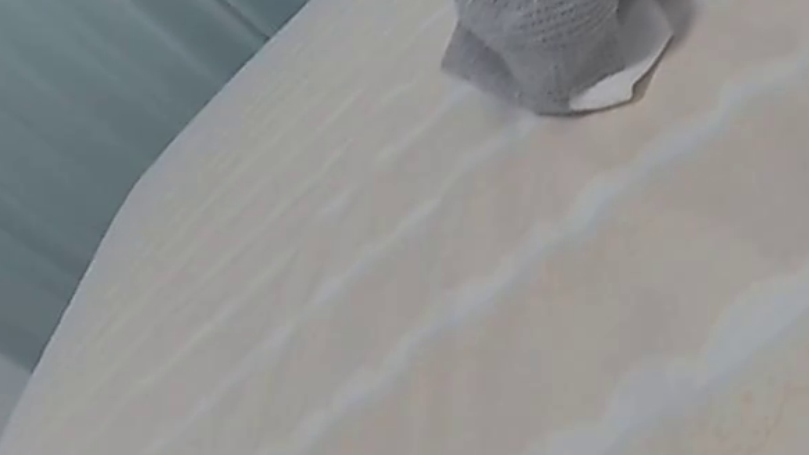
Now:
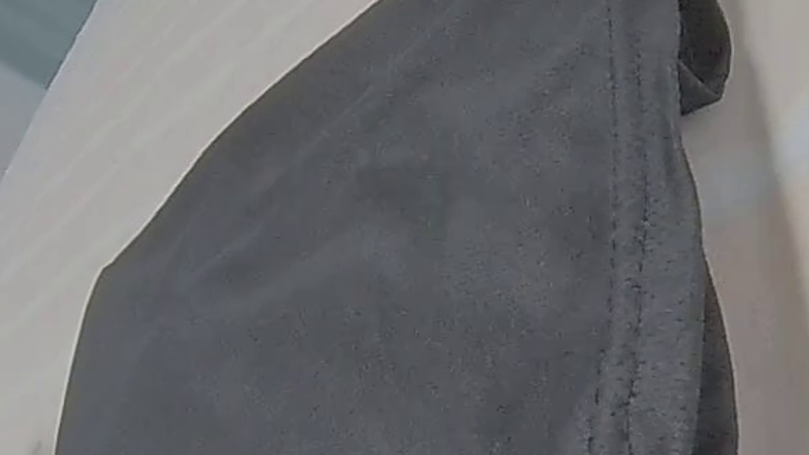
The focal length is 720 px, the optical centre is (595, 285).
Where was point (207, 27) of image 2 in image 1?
[136, 454]
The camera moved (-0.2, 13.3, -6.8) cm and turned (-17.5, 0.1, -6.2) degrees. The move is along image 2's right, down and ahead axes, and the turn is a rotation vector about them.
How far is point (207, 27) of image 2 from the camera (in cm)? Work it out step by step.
Same point in image 1: (136, 454)
Lens distortion: too large to triangulate
Depth by eye ≈ 44.8 cm
